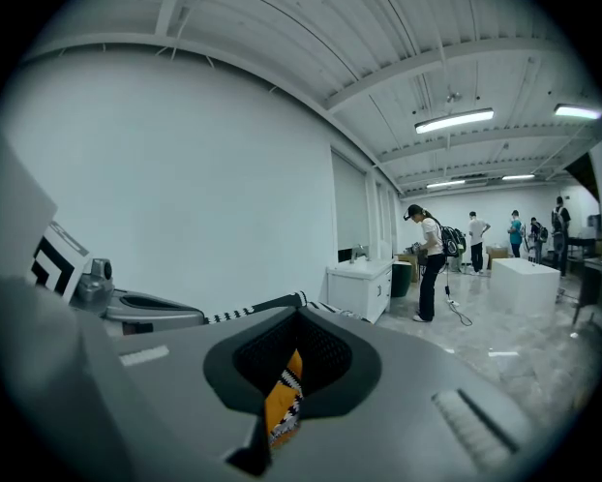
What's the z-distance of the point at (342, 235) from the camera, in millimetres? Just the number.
2113
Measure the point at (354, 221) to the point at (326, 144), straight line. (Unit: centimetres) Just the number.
130.8
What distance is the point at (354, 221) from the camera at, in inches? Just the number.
94.9
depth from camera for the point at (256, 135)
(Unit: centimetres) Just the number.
101.9
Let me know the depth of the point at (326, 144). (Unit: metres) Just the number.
1.670
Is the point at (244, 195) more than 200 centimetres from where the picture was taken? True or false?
False
